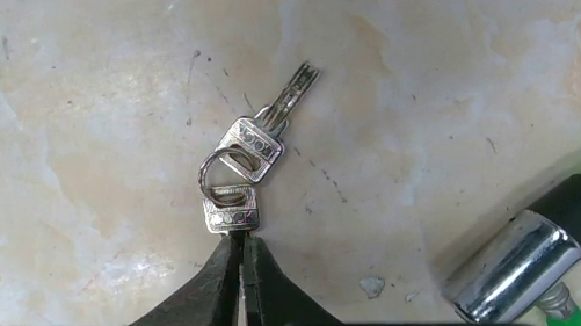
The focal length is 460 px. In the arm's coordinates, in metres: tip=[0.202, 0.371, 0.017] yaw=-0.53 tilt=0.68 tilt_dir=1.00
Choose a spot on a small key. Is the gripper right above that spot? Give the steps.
Small key: at (256, 133)
Where the gripper would land: (243, 240)
Offset right in the picture ≈ 0.003 m
Offset up in the picture ≈ 0.036 m
Picture right, in the arm's axes = (cos(yaw), sin(yaw)) = (cos(-0.53), sin(-0.53)) = (0.863, -0.506)
Picture up, in the arm's axes = (-sin(yaw), cos(yaw)) = (0.506, 0.863)
Move = offset right · picture right + offset up · picture up = 0.003 · (0.863, -0.506) + 0.036 · (0.506, 0.863) = (0.021, 0.030) m
Goal = tip + move = (0.202, 0.371) + (0.021, 0.030) = (0.223, 0.401) m
Length of the move = √(0.021² + 0.030²) = 0.037 m
Lined up (within 0.02 m)? 0.037 ≥ 0.02, so no
